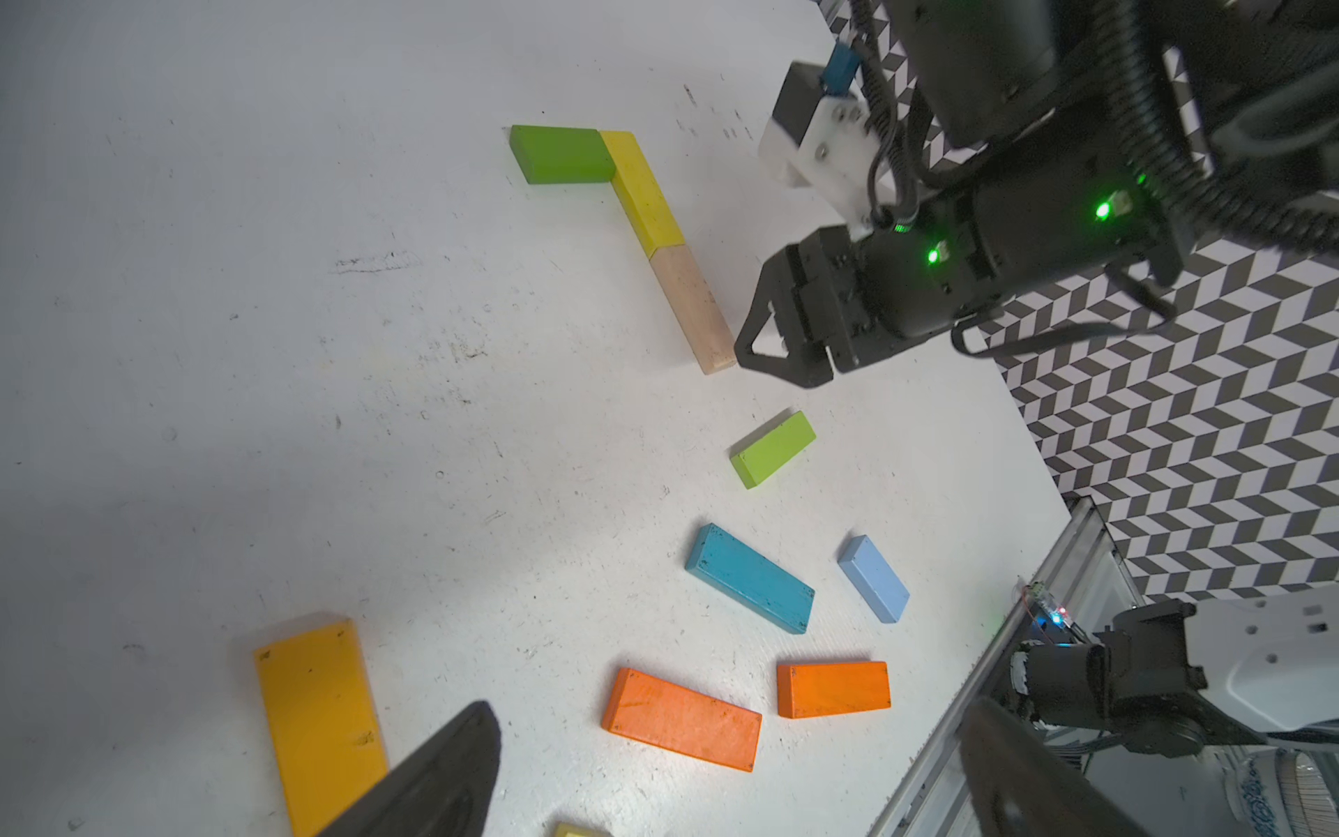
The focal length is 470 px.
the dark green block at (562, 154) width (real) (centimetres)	3.7
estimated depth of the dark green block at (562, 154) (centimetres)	31.3
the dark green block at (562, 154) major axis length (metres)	0.066
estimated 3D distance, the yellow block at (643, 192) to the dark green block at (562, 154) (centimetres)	5.9
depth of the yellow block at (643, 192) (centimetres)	34.4
